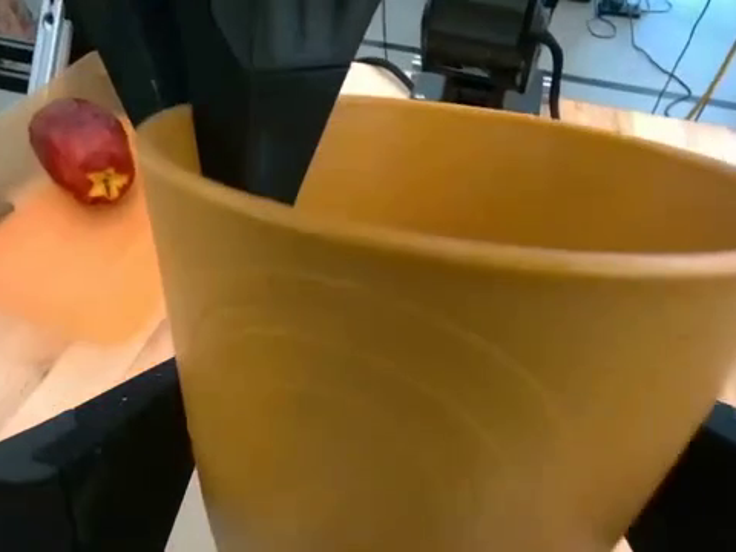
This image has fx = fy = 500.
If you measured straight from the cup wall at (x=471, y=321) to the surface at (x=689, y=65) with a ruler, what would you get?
118.5 inches
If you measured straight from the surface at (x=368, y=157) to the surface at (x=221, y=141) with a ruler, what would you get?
1.4 inches
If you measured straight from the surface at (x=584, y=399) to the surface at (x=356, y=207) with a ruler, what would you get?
2.7 inches
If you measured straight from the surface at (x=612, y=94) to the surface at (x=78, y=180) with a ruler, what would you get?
95.4 inches
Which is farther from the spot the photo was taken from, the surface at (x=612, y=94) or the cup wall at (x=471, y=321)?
the surface at (x=612, y=94)
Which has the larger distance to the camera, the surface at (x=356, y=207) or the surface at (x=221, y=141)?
the surface at (x=356, y=207)
